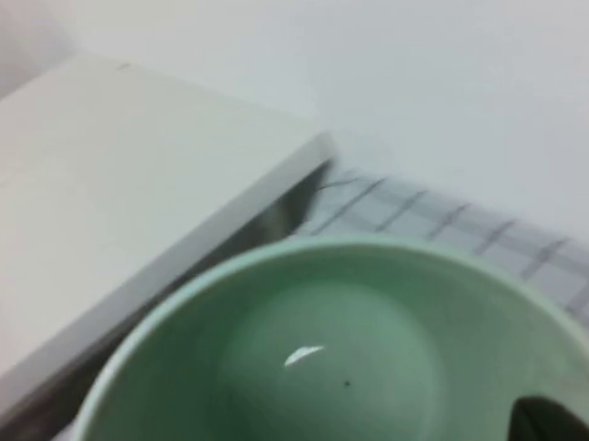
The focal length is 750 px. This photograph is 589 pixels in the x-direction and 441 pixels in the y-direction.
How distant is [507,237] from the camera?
598 mm

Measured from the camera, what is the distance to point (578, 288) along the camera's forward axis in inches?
21.35

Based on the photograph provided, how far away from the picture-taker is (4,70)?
40.65 inches

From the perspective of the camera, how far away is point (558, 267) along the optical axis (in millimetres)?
561

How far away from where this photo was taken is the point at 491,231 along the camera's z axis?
0.609 m

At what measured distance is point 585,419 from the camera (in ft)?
0.354

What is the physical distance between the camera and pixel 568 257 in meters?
0.567

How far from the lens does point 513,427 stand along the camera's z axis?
0.114 meters

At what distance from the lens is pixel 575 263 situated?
56.1 cm
